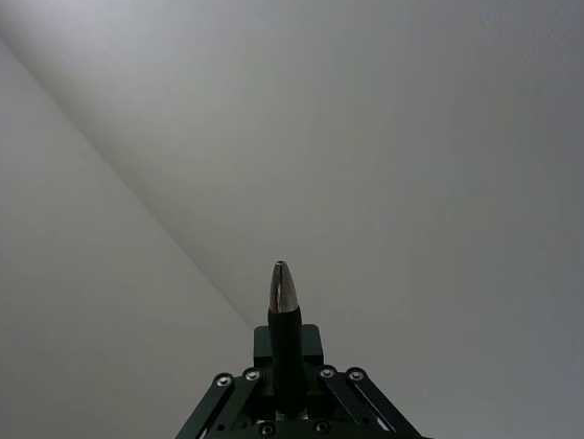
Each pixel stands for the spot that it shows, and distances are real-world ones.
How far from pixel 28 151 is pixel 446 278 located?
0.777m

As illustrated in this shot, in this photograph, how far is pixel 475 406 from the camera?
440 millimetres

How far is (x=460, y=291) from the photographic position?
0.347 metres

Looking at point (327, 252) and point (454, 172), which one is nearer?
point (454, 172)

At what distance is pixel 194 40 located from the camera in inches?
15.05

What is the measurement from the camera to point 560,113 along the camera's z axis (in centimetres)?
21.4

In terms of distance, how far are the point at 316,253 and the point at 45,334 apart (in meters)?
0.521

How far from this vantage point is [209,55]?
1.248 ft

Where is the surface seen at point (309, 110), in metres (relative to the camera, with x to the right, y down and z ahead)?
(0.014, -0.089, 0.336)

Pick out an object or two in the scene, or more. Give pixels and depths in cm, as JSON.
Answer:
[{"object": "silver-tipped pen", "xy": [283, 324], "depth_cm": 13.6}]

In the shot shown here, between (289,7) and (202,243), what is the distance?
0.485 meters

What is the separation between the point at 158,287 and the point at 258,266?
275mm

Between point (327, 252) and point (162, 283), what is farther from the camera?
point (162, 283)

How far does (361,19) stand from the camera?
0.253m

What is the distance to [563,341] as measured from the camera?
30.8 cm

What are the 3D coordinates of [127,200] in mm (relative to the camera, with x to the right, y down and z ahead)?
(-325, -38, 801)

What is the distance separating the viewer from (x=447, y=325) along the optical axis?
38.6 cm

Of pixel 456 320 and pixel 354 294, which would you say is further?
pixel 354 294
